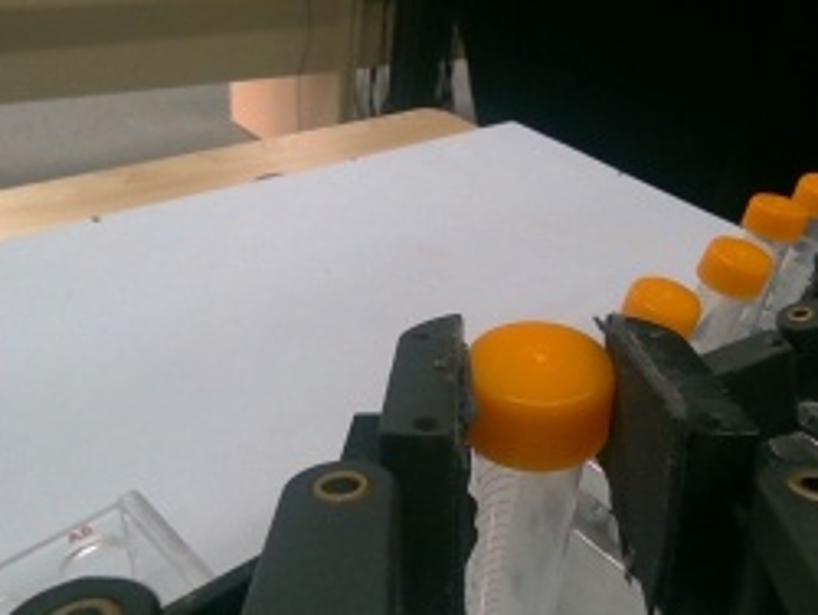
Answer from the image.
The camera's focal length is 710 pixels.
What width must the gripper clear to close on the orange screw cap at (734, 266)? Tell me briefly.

Something like 2.0 cm.

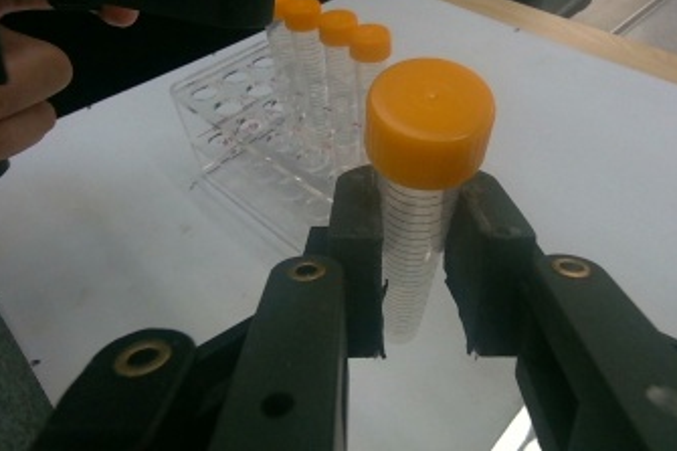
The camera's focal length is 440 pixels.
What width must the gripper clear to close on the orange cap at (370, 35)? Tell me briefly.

Something like 2.0 cm.

